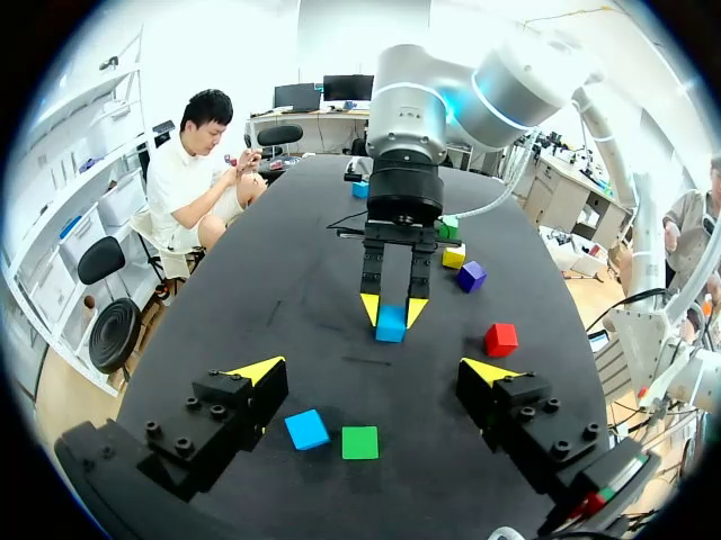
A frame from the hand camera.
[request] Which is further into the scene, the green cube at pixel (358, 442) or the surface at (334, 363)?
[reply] That's the surface at (334, 363).
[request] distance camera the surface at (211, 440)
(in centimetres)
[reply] Maybe 4.0 centimetres.
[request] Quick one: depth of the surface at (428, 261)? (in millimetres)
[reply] 252 millimetres or so.
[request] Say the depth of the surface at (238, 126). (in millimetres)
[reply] About 1860 millimetres from the camera.
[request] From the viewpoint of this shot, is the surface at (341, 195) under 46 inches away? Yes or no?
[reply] Yes
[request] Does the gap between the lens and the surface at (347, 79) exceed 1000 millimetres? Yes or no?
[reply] Yes
